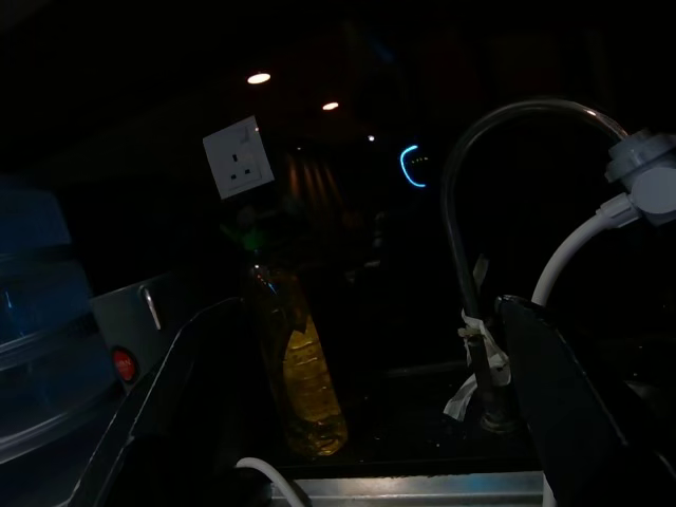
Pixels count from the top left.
Which is nearer to the camera, would you say: the spot at pixel [303, 363] or the spot at pixel [661, 169]? spot at pixel [661, 169]
What's the camera's distance to the spot at pixel [612, 430]? I need it in cm. Just the number. 6.4
Give me the direct distance from the spot at pixel [23, 376] to the spot at pixel [346, 444]. I need it in cm. Just the number. 39.5
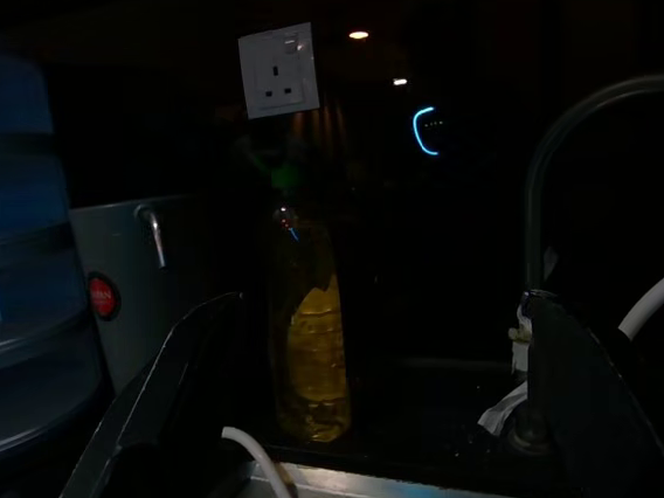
Which is nearer to the camera, would you say: the spot at pixel [444, 471] or the spot at pixel [135, 426]? spot at pixel [135, 426]
What's the camera's distance to the spot at pixel [219, 309]? I need it in cm. Just the number. 9.3
Give me the direct distance from the spot at pixel [135, 426] to the spot at pixel [102, 214]. I need it in cm. Just the number. 39.9
